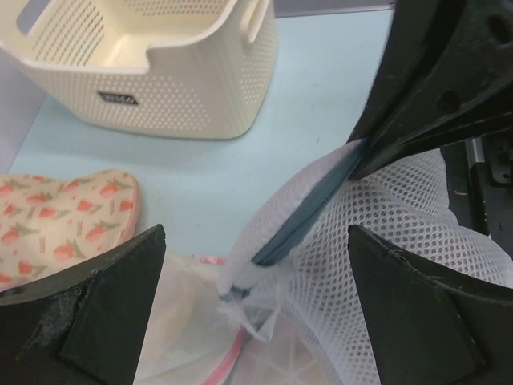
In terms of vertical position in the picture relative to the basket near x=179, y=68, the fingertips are further down.
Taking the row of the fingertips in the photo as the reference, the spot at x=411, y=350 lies below it.
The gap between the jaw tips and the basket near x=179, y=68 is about 26 cm.
